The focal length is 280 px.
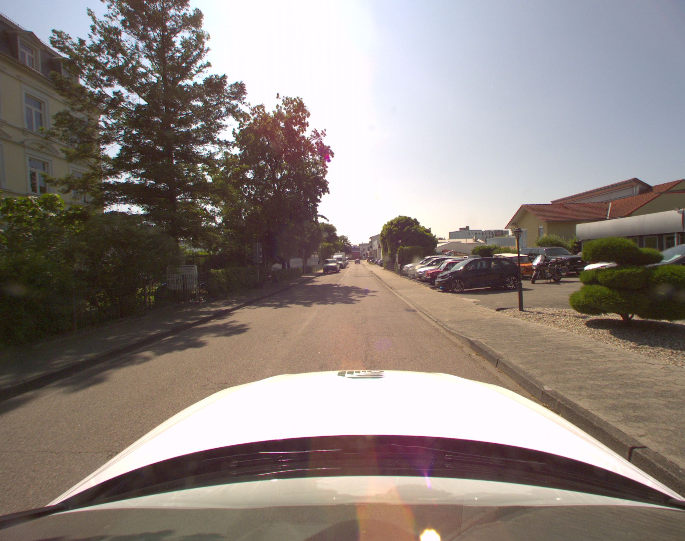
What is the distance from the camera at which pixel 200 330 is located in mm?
7534

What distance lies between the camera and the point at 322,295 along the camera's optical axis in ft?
45.5

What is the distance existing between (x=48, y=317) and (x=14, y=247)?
232cm

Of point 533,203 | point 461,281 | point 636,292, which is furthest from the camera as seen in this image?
point 533,203

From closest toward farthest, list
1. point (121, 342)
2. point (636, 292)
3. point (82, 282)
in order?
point (636, 292)
point (121, 342)
point (82, 282)

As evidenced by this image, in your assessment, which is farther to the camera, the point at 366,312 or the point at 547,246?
the point at 547,246

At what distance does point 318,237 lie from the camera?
38624 millimetres

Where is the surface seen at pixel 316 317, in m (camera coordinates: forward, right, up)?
(8.24, -0.72, -1.31)

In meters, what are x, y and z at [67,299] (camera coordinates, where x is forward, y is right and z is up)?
(7.05, -6.43, -0.68)

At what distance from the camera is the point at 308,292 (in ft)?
52.4

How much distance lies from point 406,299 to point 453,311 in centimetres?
340

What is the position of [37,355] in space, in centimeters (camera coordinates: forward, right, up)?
(569, -570, -156)

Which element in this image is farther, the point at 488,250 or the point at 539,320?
the point at 488,250

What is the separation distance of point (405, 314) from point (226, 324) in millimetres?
5036

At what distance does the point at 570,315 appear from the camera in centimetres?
626

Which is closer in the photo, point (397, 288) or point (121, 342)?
point (121, 342)

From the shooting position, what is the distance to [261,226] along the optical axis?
865 inches

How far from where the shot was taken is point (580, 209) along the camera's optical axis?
2857 centimetres

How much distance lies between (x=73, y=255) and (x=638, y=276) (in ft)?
40.0

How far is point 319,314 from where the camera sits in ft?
28.9

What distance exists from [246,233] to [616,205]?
36490 millimetres

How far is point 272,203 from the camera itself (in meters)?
19.7

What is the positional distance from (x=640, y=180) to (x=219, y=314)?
1569 inches
